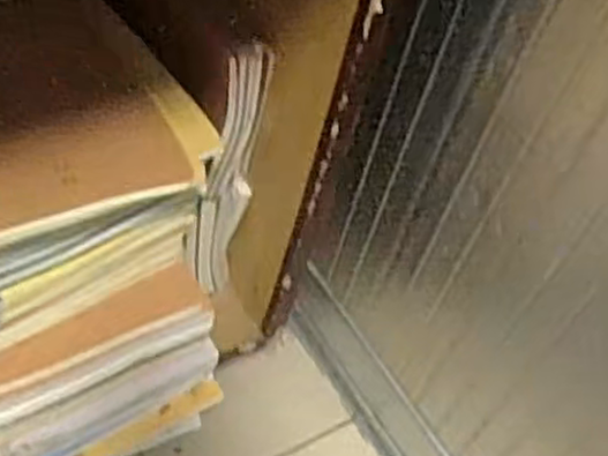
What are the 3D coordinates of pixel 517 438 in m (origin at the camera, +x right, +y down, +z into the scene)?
(0.161, 0.162, 0.682)

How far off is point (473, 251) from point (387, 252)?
107 millimetres

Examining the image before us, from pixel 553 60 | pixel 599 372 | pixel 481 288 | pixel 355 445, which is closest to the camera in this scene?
pixel 553 60

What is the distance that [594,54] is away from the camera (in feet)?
1.587

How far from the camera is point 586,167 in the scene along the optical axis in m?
0.519

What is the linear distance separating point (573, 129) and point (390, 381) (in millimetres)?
365

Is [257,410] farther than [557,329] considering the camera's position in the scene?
Yes

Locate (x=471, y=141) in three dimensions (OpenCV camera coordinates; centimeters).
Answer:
(10.8, -5.7, 59.4)

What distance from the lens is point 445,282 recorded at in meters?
0.684

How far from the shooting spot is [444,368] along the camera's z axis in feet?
2.404

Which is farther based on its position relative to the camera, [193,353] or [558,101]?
[193,353]

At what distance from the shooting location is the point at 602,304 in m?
0.546

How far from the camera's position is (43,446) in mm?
613

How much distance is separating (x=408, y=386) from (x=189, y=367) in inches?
8.77

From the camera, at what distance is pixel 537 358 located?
62.5cm

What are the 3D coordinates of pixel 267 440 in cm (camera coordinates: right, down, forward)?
(-3.7, 20.8, 83.9)

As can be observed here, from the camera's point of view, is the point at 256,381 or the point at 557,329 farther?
the point at 256,381

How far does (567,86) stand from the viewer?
19.95 inches

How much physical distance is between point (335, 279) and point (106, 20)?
1.133ft

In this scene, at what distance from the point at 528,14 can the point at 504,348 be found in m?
0.255

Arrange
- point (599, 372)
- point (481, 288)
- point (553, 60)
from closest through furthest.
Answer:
point (553, 60)
point (599, 372)
point (481, 288)

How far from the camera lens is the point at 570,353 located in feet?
1.930

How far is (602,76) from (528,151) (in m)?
0.076
